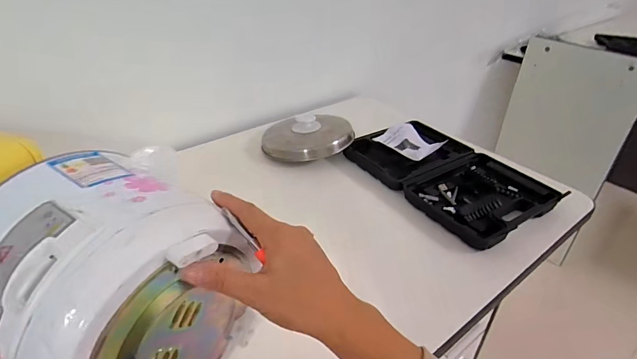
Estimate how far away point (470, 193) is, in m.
0.675
